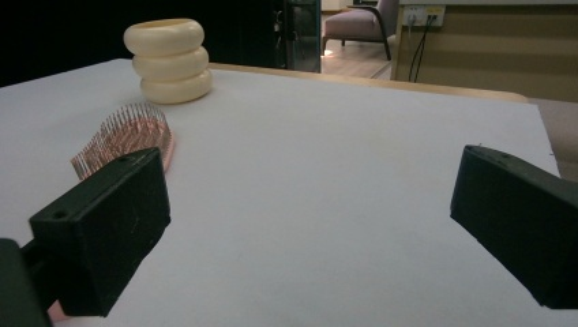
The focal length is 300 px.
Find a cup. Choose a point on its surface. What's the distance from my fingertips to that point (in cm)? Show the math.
Where the fingertips would meet: at (311, 180), depth ≈ 11.2 cm
Cup: at (171, 60), depth ≈ 38.1 cm
Forward = object depth - fingertip depth = 38.1 - 11.2 = 26.9 cm
Right of the fingertips ≈ -16.0 cm
Down from the fingertips ≈ -13.9 cm
Distance = sqrt(forward^2 + right^2 + down^2) = sqrt(26.9^2 + (-16.0)^2 + (-13.9)^2) = 34.2 cm
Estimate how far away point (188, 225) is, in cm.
20.7
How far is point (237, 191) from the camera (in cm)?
23.7
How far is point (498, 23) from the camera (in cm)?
121.5
